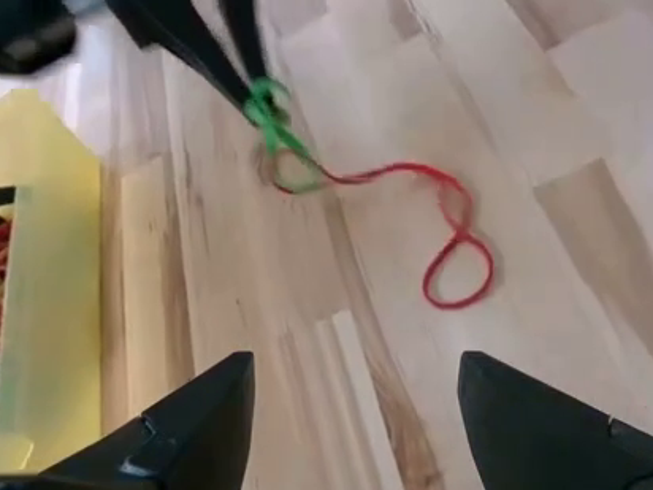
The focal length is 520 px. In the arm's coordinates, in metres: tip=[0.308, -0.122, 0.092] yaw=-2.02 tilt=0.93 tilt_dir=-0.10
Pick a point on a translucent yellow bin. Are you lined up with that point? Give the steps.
Translucent yellow bin: pixel (11, 149)
Where the gripper would land if lowered vertically: (461, 458)
Error right in the image: about -0.274 m
Error up in the image: about 0.223 m
Image right, in the arm's axes = (cos(yaw), sin(yaw)) = (cos(-2.02), sin(-2.02)) = (-0.434, -0.901)
Image up, in the arm's axes = (-sin(yaw), cos(yaw)) = (0.901, -0.434)
Move = error right * image right + error up * image up = -0.274 * (-0.434, -0.901) + 0.223 * (0.901, -0.434) = (0.320, 0.150) m
Target = tip + move = (0.308, -0.122) + (0.320, 0.150) = (0.628, 0.028) m
Distance to move = sqrt(0.320^2 + 0.150^2) = 0.353 m
Lined up (within 0.02 m)? 0.353 >= 0.02, so no
